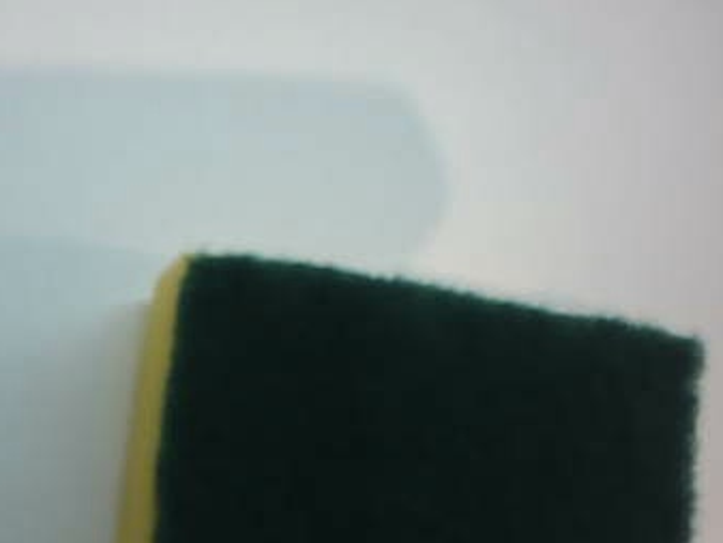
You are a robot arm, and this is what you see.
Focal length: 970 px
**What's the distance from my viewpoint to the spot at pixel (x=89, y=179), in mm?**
136

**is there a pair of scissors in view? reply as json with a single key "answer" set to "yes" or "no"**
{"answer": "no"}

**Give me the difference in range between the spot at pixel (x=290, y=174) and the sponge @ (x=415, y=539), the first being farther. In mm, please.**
34

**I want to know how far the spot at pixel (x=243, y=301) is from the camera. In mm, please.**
110

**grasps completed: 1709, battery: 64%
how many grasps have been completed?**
1709 grasps

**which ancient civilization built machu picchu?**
the inca

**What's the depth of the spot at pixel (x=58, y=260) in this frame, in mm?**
132

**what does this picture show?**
it shows a sponge with a dark green scrubby side and a yellow edge against a pale background.

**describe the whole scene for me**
a dark green and yellow scrubbing sponge fills much of the lower part of the view, running off the bottom edge. behind it is a plain whitish surface with a pale bluish, rounded shape coming in from the left. the whole image is a bit blurry.

